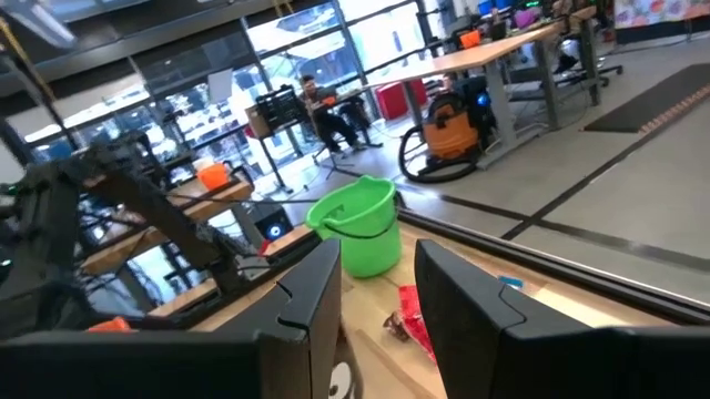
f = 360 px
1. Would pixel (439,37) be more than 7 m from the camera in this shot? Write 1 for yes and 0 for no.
0
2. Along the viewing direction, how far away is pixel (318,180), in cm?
451.9 cm.
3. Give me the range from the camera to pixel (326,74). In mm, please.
4956 mm.
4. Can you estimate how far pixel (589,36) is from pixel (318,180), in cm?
317.9 cm.
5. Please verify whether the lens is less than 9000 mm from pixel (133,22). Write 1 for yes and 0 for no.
1
